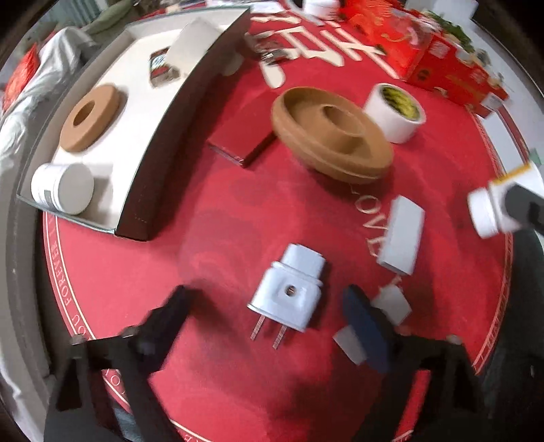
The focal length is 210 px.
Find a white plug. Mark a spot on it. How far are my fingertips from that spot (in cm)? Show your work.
Where the fingertips would meet: pixel (266, 286), depth ≈ 13.1 cm
White plug: pixel (288, 293), depth ≈ 10.0 cm
Forward = object depth − fingertip depth = 10.0 − 13.1 = -3.1 cm
Right of the fingertips ≈ 1.1 cm
Down from the fingertips ≈ -0.5 cm
Distance = √(forward² + right² + down²) = √((-3.1)² + 1.1² + (-0.5)²) = 3.3 cm
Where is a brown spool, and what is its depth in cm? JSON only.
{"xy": [325, 129], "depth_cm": 9.5}
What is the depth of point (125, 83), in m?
0.14
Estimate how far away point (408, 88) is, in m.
0.16
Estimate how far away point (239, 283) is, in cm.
11.3
